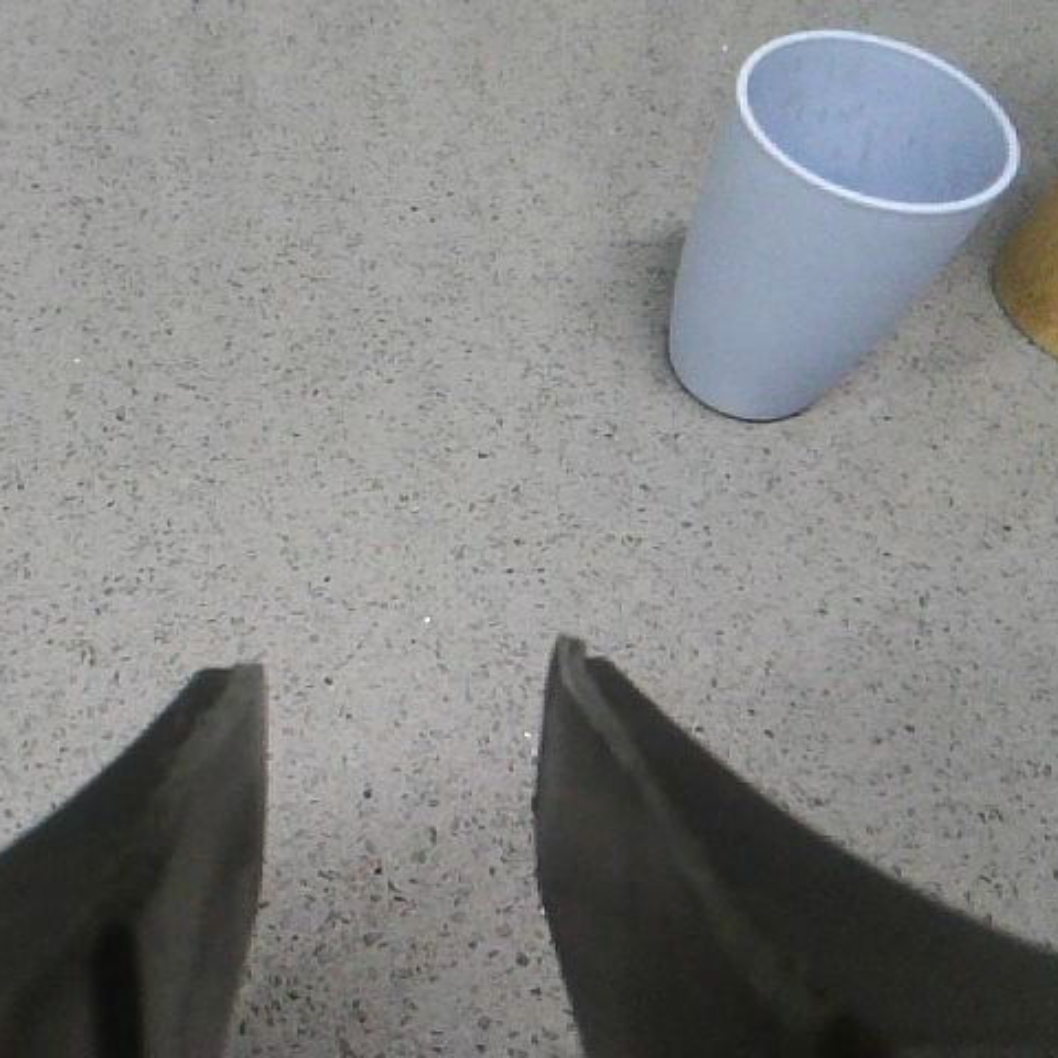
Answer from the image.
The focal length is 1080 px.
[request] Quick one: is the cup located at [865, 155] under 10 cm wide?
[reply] Yes
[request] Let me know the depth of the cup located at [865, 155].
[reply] 33.9 cm
